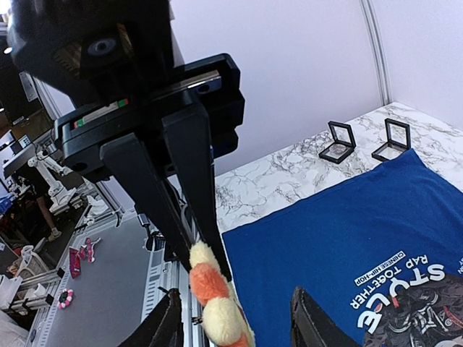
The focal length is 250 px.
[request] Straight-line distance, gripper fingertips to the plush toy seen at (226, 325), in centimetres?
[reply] 2.7 cm away.
